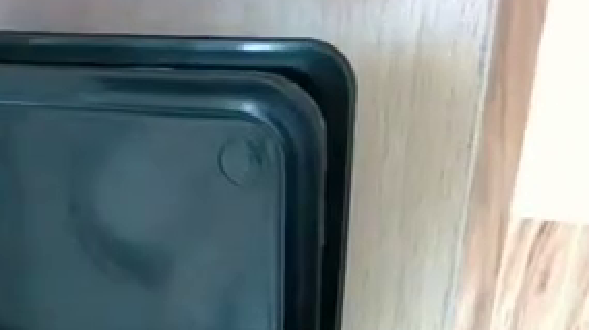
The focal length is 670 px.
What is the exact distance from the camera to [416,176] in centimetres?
16.2

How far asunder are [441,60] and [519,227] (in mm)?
168

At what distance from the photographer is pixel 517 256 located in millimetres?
304

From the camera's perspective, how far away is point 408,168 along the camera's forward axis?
0.529 ft

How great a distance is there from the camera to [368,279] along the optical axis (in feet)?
0.56

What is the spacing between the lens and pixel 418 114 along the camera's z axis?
0.16 meters

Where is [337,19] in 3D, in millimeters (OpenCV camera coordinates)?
(9, -32, 158)

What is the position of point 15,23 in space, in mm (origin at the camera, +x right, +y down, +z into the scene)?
(-75, -38, 177)

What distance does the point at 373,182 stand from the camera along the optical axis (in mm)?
164

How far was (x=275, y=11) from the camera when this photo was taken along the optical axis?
16.0 cm

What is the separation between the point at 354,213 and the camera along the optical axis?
16.6cm

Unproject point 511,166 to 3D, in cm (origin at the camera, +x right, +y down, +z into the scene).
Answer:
(9.1, 0.1, 29.8)

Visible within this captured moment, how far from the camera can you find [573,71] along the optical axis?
28.6 cm
